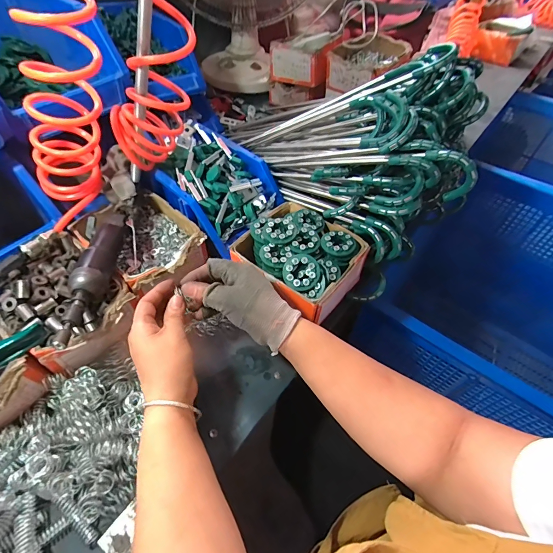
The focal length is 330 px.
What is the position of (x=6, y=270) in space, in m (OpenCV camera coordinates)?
(-0.328, -0.007, 0.406)

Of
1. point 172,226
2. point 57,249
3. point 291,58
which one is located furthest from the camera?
point 291,58

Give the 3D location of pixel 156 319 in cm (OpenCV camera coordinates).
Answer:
(-13.8, 4.9, 38.4)

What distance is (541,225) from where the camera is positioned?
32.69 inches

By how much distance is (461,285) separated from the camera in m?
1.082

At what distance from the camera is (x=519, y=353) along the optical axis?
1.079 m

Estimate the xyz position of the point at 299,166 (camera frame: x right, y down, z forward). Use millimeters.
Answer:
(38, -179, 541)

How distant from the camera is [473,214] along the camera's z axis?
89.5 cm

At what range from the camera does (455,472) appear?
0.305 meters

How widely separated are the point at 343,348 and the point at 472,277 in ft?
2.866

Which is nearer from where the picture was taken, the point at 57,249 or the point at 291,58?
the point at 57,249

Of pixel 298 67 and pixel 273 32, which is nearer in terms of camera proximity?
pixel 298 67

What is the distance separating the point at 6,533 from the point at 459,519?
42.0 centimetres

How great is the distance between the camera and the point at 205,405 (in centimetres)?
40.8

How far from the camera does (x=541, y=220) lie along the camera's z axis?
824 millimetres

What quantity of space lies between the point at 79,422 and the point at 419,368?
22.62 inches

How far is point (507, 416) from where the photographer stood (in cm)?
61.4

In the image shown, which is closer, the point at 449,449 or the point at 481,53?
the point at 449,449

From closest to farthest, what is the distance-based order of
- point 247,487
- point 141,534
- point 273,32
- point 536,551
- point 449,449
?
point 536,551 → point 141,534 → point 449,449 → point 247,487 → point 273,32

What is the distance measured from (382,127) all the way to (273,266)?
22.9cm

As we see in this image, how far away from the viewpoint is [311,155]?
0.492 m

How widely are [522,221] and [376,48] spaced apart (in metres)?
0.568

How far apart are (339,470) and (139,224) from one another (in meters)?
0.476
